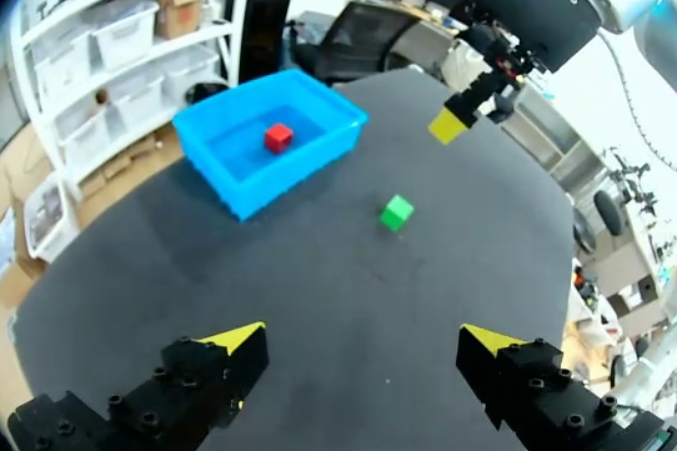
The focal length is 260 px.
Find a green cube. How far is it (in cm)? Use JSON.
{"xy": [396, 213], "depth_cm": 33.9}
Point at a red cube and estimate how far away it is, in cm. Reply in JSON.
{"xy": [280, 134], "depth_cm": 34.3}
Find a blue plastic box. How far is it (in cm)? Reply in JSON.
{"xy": [221, 130], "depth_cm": 34.0}
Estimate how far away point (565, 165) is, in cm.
213.2
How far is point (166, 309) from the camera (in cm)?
21.1
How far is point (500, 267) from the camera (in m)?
0.395
